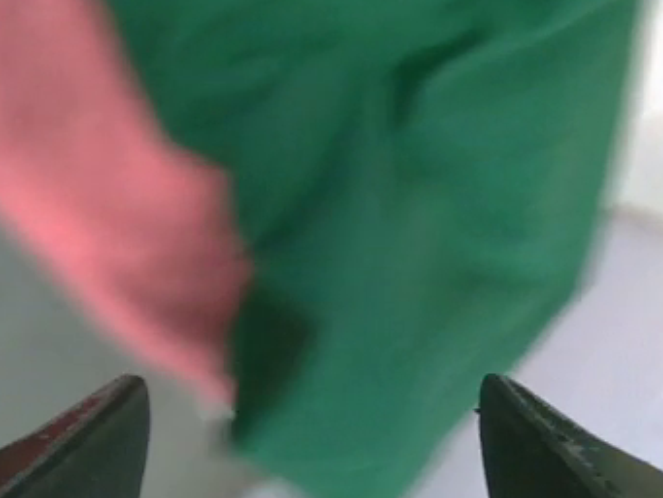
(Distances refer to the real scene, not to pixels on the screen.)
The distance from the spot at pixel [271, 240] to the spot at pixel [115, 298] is 5 centimetres.
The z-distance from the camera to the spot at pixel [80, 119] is 20 centimetres.
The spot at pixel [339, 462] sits 24 centimetres from the camera.
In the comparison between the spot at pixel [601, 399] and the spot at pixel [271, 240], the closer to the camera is the spot at pixel [271, 240].
